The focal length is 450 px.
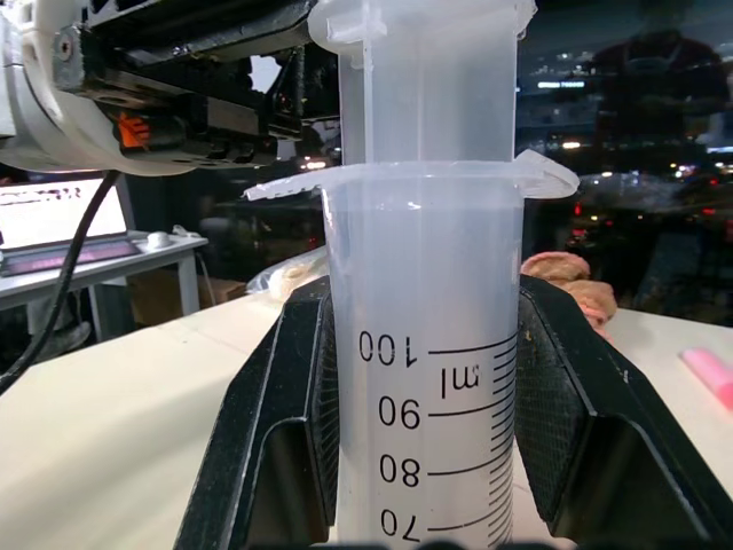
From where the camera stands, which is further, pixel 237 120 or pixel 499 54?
pixel 237 120

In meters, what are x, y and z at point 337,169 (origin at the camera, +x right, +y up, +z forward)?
(-0.004, 0.017, 0.072)

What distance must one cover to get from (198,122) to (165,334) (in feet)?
1.91

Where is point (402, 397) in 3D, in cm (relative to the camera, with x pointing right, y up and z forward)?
(0.6, -1.9, 7.2)

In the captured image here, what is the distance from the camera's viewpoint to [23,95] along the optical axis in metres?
0.14

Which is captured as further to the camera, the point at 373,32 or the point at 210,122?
the point at 210,122

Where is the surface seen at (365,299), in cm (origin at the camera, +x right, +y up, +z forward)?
(0.1, -0.4, 7.2)

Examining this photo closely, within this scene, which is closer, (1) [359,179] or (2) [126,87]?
(1) [359,179]

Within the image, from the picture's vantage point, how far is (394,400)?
0.07 meters

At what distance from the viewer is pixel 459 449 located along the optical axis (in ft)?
0.24

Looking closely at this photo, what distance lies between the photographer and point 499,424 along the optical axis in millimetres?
75

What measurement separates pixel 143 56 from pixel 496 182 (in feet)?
0.26

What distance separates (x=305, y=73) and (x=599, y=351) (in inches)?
4.41

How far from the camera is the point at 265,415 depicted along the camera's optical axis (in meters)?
0.06

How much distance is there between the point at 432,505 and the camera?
0.07 metres

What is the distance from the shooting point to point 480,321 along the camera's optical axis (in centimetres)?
7.0

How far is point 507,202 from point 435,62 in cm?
2.3

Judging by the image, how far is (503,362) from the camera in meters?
0.07

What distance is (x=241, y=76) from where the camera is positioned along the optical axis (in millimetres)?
125

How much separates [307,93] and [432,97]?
0.264 ft
